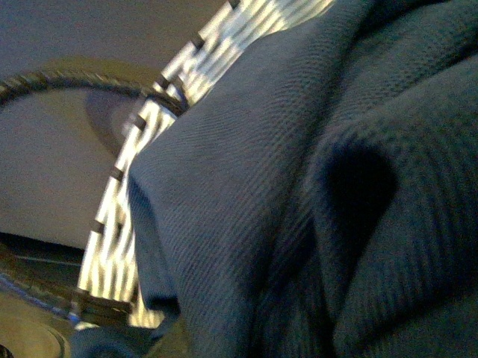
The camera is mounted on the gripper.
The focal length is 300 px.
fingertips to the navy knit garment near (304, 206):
0.041 m
